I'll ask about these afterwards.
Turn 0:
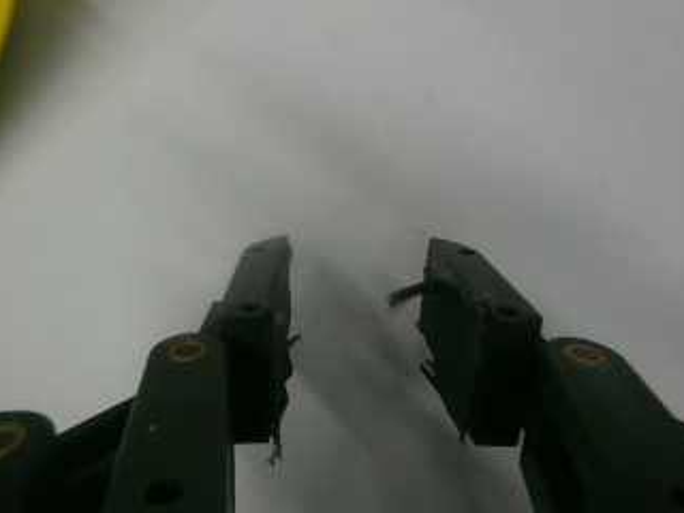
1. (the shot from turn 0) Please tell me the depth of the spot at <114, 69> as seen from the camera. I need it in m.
0.145 meters
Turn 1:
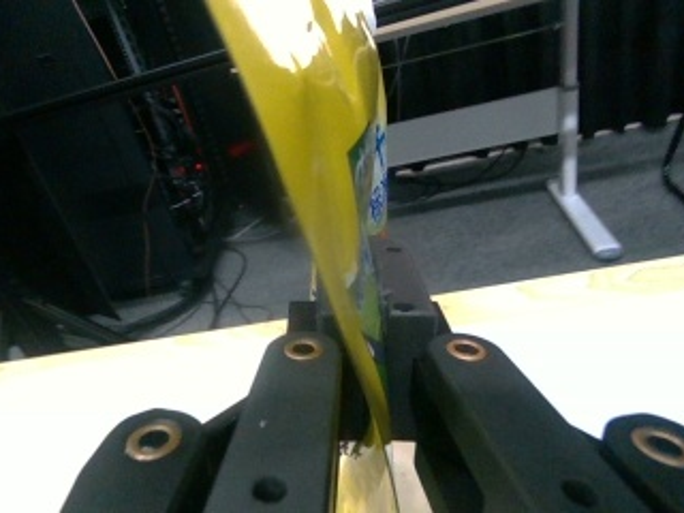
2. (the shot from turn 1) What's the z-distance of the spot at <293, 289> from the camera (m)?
1.608 meters
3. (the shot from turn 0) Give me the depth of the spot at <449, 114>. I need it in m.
0.143 meters
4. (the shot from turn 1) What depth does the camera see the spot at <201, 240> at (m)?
1.793 meters
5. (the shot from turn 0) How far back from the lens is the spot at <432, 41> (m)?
0.151 meters
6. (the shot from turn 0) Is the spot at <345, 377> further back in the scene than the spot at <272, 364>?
Yes
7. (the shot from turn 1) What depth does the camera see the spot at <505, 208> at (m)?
1.730 meters
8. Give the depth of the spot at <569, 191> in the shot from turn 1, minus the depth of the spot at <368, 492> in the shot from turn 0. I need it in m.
1.540 meters
